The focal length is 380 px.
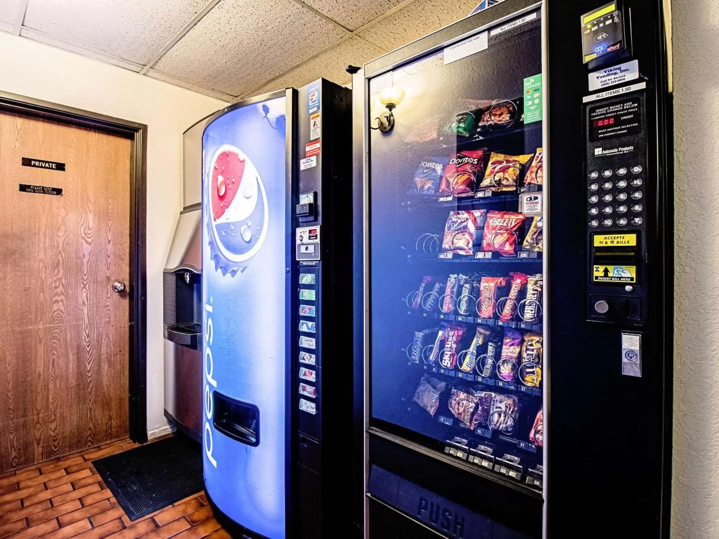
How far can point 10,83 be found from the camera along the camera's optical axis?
2.27 metres

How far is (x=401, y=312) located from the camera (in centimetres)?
125

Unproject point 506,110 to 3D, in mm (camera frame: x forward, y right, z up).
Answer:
(1058, 417, 449)

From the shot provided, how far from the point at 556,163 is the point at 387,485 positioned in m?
1.07

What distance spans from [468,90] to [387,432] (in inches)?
42.7

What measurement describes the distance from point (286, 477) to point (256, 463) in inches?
6.7

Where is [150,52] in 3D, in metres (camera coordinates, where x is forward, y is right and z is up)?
(2.37, -1.27, 1.32)

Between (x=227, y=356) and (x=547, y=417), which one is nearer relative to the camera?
(x=547, y=417)

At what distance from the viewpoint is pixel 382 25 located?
2.06 meters

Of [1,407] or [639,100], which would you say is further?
[1,407]

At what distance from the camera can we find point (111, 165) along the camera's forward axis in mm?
2680

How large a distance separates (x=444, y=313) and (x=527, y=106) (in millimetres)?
626

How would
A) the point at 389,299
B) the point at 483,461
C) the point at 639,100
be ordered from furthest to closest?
the point at 389,299, the point at 483,461, the point at 639,100

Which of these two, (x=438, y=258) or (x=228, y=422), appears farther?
(x=228, y=422)

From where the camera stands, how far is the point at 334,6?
6.21 feet

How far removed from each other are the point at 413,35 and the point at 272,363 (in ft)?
6.29

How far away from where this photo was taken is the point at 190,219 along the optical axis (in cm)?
270

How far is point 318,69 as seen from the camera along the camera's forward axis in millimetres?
2563

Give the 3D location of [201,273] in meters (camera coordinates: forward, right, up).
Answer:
(2.04, -0.82, -0.02)

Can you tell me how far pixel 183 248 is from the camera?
8.69 ft

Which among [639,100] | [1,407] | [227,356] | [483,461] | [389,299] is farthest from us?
[1,407]

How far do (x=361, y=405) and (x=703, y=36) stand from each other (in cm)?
137

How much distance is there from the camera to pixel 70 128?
2537 mm
